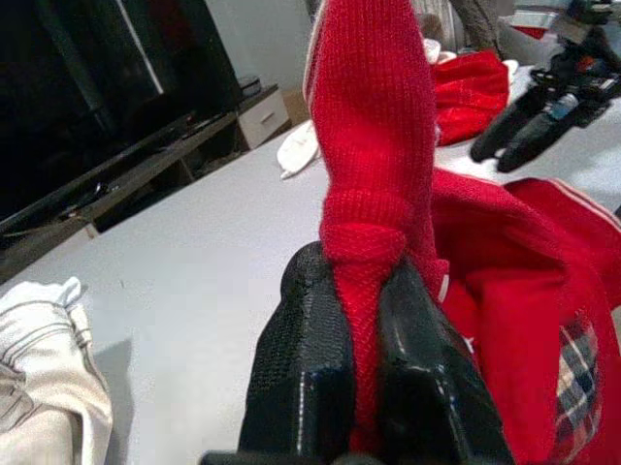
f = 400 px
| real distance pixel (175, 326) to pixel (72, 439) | 0.16 metres |
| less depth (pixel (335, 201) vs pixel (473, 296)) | pixel (335, 201) |
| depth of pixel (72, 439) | 0.26 metres |
